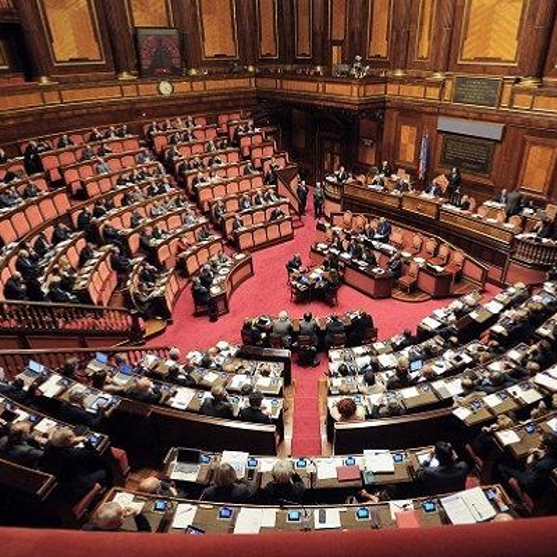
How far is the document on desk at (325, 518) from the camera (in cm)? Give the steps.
Opposite edges: (313, 518), (340, 518)
True size ≈ 23.5 cm
Apparent size = 340 − 313 = 27 px
Focal length ≈ 440 px
Depth = focal length × true size / apparent size = 440 × 23.5 / 27 = 383.0 cm
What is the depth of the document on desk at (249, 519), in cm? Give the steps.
Opposite edges: (235, 520), (261, 520)
True size ≈ 23.1 cm
Apparent size = 261 − 235 = 26 px
Depth = focal length × true size / apparent size = 440 × 23.1 / 26 = 390.9 cm
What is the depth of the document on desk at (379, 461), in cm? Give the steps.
Opposite edges: (363, 461), (394, 461)
True size ≈ 31.9 cm
Apparent size = 394 − 363 = 31 px
Depth = focal length × true size / apparent size = 440 × 31.9 / 31 = 452.8 cm
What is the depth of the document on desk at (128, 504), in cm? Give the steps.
Opposite edges: (115, 493), (141, 510)
True size ≈ 28.4 cm
Apparent size = √((141 − 115)² + (510 − 493)²) = 31 px
Depth = focal length × true size / apparent size = 440 × 28.4 / 31 = 403.1 cm
